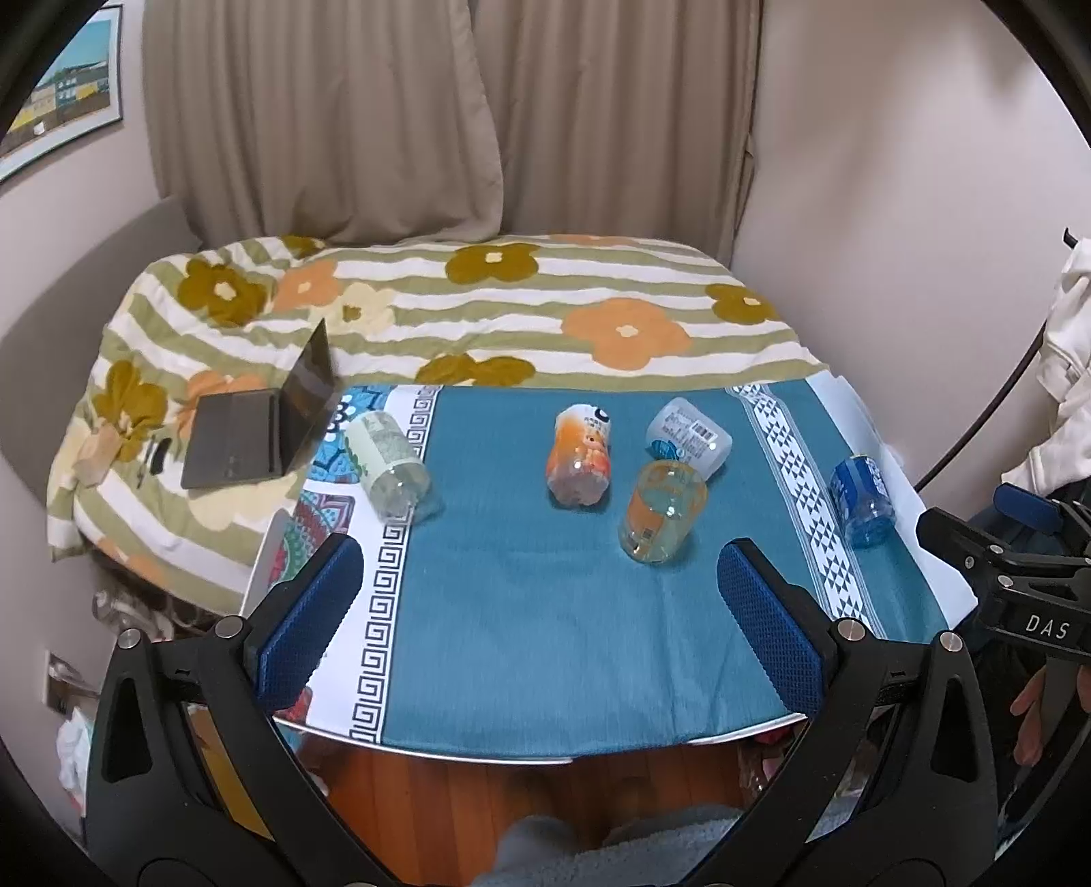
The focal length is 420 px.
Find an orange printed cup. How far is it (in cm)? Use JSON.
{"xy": [580, 458], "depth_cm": 36.8}
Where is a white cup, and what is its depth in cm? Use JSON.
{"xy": [689, 437], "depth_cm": 39.7}
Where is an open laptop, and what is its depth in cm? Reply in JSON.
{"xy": [266, 430], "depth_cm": 70.5}
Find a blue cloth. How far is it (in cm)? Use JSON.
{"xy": [546, 649], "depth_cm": 30.1}
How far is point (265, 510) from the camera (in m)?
0.58
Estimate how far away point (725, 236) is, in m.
1.39
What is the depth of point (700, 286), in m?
1.13
